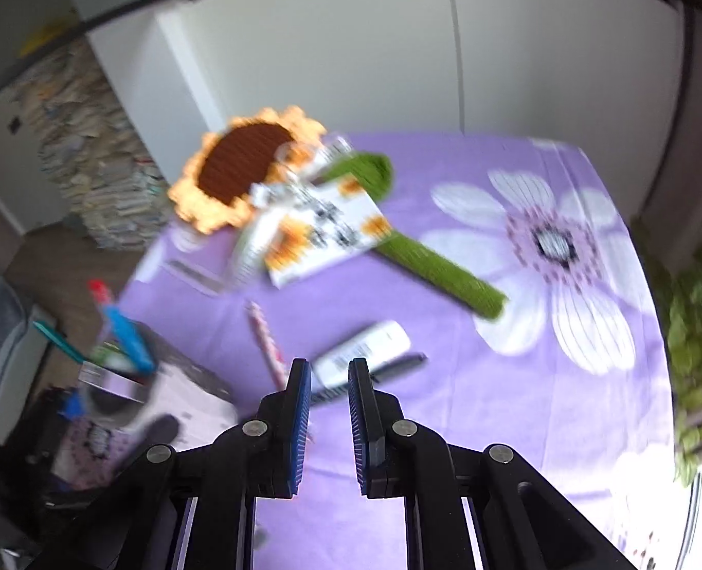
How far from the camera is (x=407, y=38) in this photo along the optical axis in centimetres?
43.8

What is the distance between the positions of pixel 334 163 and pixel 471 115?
1.333 feet

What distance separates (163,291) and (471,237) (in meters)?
0.327

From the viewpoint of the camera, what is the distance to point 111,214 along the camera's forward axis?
1.067 m

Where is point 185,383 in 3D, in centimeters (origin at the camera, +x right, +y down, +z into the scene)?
(-9.4, 5.7, 15.8)

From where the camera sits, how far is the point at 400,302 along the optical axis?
0.252 metres

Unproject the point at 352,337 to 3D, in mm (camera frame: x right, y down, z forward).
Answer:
(1, 40, 241)

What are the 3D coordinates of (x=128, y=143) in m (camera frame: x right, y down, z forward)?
(-0.688, -0.449, 0.742)

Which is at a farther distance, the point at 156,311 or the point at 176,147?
the point at 176,147

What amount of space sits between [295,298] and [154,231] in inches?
44.57

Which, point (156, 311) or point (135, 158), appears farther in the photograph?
point (135, 158)

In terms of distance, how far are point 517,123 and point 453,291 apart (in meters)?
0.514

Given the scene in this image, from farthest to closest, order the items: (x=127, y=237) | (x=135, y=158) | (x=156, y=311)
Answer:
(x=127, y=237)
(x=135, y=158)
(x=156, y=311)

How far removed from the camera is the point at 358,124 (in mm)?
615

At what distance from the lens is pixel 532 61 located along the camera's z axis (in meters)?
0.407

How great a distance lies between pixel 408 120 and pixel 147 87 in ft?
1.936

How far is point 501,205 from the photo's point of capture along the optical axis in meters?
0.296

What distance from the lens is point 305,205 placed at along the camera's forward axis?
0.294 meters

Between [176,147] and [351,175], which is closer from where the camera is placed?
[351,175]

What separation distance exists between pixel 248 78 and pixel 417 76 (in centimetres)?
35.0

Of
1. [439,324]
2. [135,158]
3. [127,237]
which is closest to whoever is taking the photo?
[439,324]

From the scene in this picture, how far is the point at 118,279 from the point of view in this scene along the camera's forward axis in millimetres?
1157

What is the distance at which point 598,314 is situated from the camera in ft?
0.679
